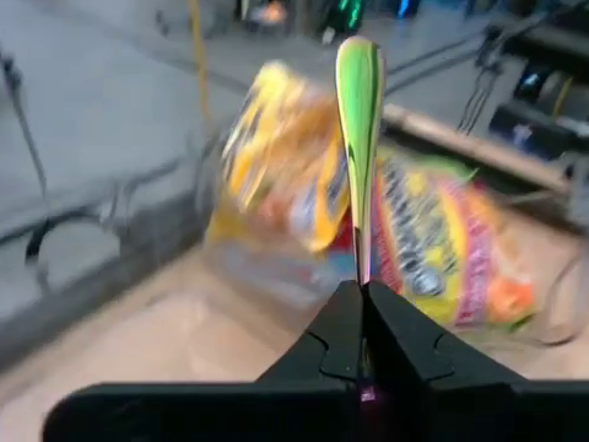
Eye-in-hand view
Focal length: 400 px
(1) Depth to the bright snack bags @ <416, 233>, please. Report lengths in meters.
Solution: About 0.2 m
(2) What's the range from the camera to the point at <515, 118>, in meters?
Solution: About 2.7 m
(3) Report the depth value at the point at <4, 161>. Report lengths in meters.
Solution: About 1.8 m
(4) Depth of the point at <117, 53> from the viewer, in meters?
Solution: About 3.1 m
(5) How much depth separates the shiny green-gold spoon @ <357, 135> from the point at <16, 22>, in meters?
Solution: About 3.2 m
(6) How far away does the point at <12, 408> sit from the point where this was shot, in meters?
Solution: About 0.2 m
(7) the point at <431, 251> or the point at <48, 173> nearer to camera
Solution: The point at <431, 251>
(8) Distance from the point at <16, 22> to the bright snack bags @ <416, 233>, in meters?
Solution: About 4.1 m
